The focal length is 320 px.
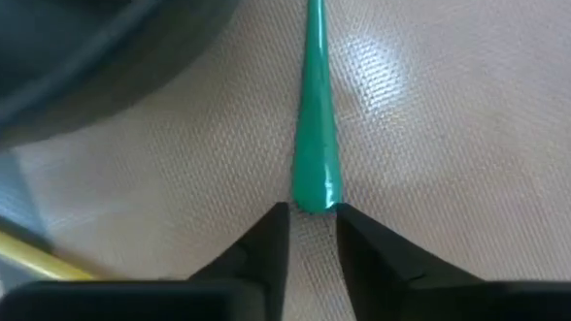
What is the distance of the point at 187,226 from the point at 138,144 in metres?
0.035

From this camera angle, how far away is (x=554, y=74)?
111 millimetres

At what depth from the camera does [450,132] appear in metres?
0.112

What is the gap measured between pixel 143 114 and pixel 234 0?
5.3 cm

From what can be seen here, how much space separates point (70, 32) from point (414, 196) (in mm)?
135

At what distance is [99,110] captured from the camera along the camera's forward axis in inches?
4.49

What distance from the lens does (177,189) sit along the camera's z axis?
0.373 ft

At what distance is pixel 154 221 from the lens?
11.4cm

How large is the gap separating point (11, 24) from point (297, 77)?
4.08 inches

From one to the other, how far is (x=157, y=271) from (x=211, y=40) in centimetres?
8.6

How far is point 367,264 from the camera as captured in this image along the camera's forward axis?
0.076 m

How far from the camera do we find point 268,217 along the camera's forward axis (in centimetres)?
9.1

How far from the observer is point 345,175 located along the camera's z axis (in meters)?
0.113

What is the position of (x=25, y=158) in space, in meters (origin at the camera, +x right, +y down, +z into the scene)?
(-0.096, -0.001, 0.115)

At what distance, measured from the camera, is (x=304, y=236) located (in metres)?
0.113

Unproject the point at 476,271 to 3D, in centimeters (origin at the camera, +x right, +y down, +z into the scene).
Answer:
(6.9, 4.0, 11.2)

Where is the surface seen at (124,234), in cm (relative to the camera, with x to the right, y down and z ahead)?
(-5.9, 2.7, 11.4)
